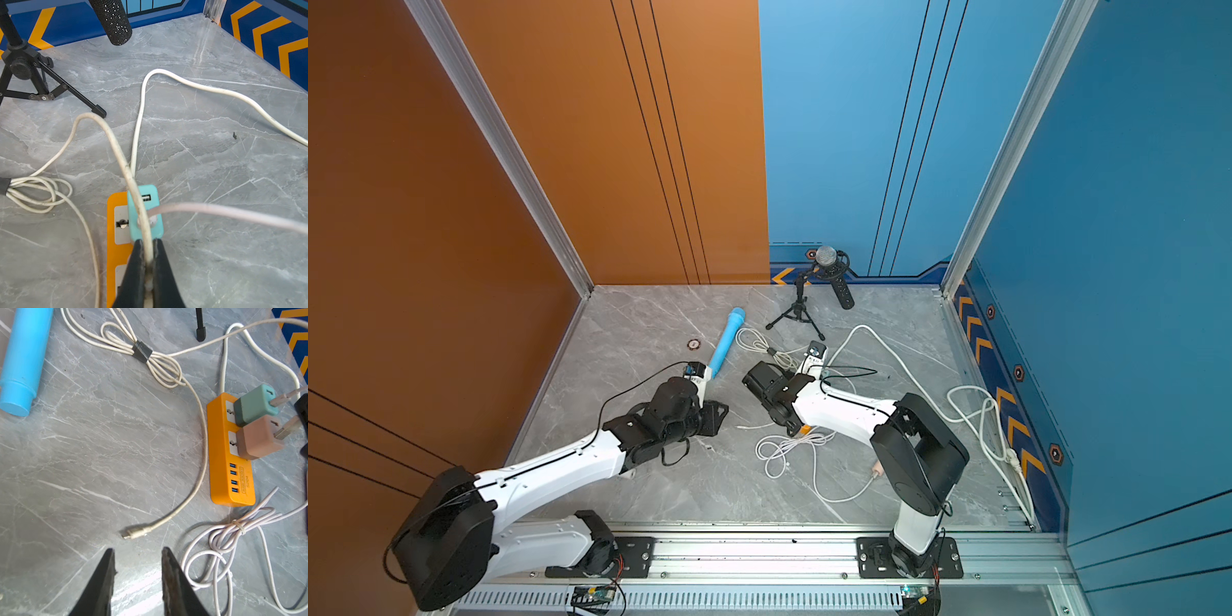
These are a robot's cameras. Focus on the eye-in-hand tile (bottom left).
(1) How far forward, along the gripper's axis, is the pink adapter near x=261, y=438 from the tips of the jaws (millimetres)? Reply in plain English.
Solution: In the gripper's forward direction, the gap from the tips to the pink adapter near x=261, y=438 measures 143 millimetres.
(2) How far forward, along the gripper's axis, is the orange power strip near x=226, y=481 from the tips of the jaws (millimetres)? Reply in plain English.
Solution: In the gripper's forward direction, the gap from the tips to the orange power strip near x=226, y=481 measures 126 millimetres.
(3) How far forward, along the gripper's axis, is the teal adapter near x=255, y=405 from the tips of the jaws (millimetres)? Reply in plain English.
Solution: In the gripper's forward direction, the gap from the tips to the teal adapter near x=255, y=405 measures 177 millimetres.
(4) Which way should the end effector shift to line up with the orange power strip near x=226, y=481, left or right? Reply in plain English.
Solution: Relative to the end effector, the orange power strip near x=226, y=481 falls on the right.
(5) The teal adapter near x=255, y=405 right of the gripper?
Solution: yes
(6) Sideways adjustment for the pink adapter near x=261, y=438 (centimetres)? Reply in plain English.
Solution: Seen from the wrist camera, the pink adapter near x=261, y=438 is offset from the fingertips by 15.5 centimetres to the right.
